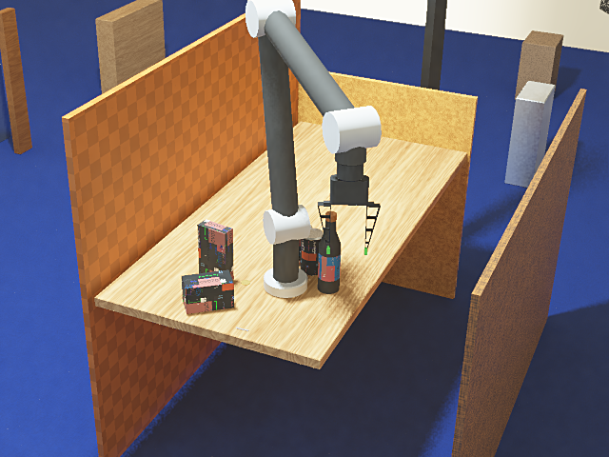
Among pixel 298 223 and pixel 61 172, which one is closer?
pixel 298 223

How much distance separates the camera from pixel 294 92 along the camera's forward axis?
359.2 cm

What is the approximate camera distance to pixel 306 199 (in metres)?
3.092

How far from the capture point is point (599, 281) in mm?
3873

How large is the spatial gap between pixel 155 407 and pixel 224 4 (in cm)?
473.4

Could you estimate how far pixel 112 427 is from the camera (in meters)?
2.845

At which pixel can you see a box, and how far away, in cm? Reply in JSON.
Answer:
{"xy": [215, 248], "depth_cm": 259.7}

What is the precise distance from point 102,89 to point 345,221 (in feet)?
9.451

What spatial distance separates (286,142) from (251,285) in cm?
43.4

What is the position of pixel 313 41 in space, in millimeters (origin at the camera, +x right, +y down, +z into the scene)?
(61, -1265, 6499)

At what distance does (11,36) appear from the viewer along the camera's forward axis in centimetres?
456.3

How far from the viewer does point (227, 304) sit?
2524 millimetres

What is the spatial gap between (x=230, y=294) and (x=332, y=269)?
11.04 inches

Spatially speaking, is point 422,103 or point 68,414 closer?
point 68,414

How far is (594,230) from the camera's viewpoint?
4.244m

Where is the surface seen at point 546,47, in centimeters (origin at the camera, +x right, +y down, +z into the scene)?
(136.2, -102.0, 540.6)

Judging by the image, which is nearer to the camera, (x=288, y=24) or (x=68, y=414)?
(x=288, y=24)

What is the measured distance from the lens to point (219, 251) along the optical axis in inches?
102.15
